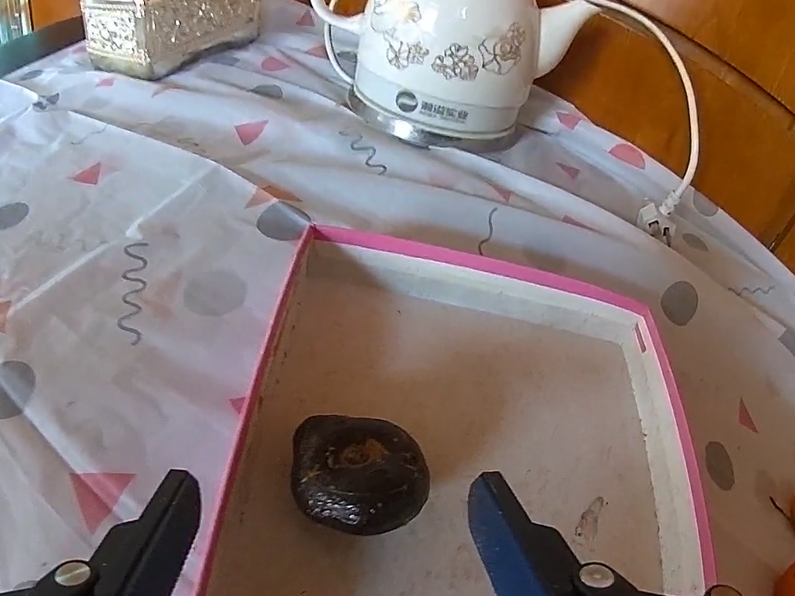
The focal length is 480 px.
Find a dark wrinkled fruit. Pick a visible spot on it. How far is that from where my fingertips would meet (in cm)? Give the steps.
Where the fingertips would meet: at (331, 475), depth ≈ 13.1 cm
Dark wrinkled fruit: at (359, 473), depth ≈ 14.6 cm
Forward = object depth - fingertip depth = 14.6 - 13.1 = 1.5 cm
Right of the fingertips ≈ 0.9 cm
Down from the fingertips ≈ 0.4 cm
Distance = √(forward² + right² + down²) = √(1.5² + 0.9² + 0.4²) = 1.8 cm
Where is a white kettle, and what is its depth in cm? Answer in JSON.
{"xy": [450, 35], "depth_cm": 28.0}
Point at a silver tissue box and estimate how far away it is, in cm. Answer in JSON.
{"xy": [171, 15], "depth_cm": 35.5}
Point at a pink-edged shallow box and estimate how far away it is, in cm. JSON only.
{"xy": [499, 271], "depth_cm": 22.4}
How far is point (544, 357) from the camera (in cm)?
22.3
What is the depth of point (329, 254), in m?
0.226
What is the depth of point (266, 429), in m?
0.181
